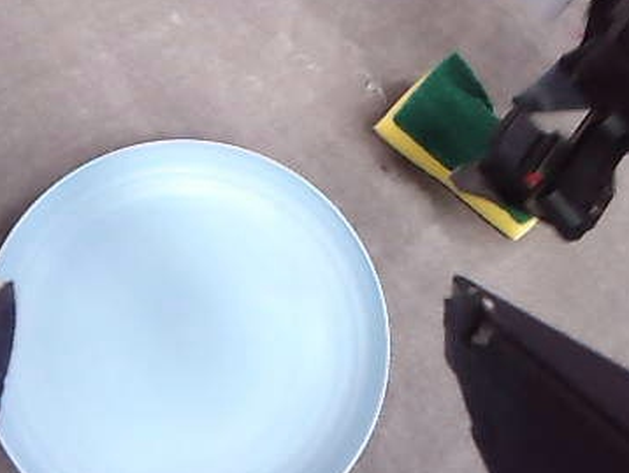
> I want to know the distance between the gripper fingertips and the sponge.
About 349 millimetres
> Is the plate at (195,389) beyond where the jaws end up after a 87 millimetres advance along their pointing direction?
Yes
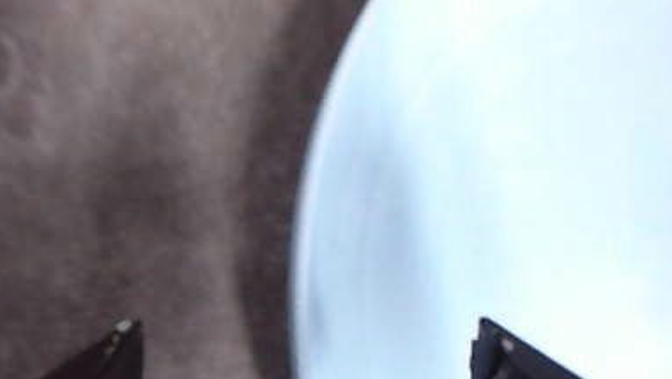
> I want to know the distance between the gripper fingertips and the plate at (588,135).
About 94 millimetres
